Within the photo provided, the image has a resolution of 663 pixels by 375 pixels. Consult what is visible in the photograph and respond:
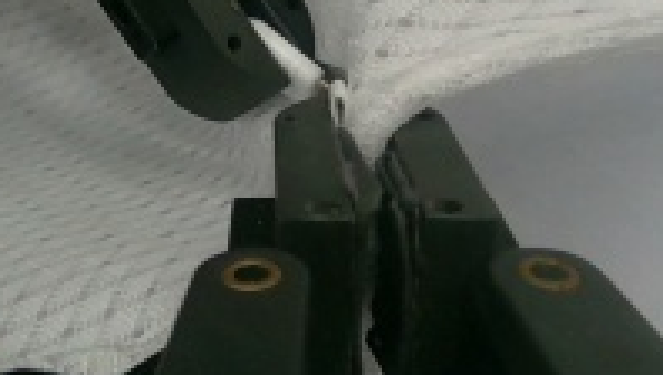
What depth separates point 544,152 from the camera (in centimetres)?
18.2

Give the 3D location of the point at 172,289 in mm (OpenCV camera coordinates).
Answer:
(-33, 21, 150)

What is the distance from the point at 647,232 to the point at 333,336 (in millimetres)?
114

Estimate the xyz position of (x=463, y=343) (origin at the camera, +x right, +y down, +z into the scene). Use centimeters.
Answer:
(1.4, 1.6, 7.9)

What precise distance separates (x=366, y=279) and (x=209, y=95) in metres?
0.057

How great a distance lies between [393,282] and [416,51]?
0.041m

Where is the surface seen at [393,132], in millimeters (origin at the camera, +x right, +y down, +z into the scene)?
(8, -7, 95)

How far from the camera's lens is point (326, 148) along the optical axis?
9.2cm

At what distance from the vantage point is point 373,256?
0.282ft

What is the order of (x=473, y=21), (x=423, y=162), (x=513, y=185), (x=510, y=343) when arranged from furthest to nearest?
(x=513, y=185) > (x=473, y=21) > (x=423, y=162) > (x=510, y=343)

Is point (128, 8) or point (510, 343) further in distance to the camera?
point (128, 8)

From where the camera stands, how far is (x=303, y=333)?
0.210 feet

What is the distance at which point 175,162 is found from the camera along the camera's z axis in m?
0.177

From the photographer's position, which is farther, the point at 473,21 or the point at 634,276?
the point at 634,276

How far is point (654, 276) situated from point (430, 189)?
10.2cm

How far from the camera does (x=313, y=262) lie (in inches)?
3.09

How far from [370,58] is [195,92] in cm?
3.8

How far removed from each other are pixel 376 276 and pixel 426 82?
0.031m

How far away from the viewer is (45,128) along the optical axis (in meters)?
0.194

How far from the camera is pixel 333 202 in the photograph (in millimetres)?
81

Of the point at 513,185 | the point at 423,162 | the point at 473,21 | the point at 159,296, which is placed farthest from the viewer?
the point at 513,185

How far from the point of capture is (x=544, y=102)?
0.189 m

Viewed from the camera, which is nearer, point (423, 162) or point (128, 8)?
point (423, 162)
